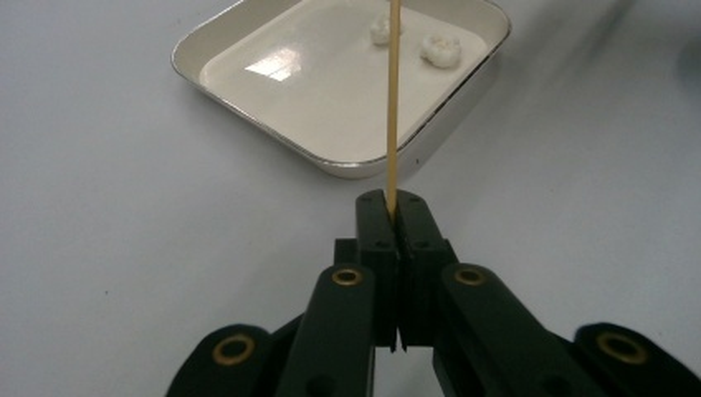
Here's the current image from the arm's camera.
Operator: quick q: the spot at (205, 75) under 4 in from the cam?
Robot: Nope.
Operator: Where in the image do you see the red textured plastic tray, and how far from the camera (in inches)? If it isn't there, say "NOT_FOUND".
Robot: NOT_FOUND
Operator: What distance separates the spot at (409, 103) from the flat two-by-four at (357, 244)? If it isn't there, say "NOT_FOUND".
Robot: NOT_FOUND
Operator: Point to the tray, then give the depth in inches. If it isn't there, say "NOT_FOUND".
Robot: (248, 37), 9.0 in
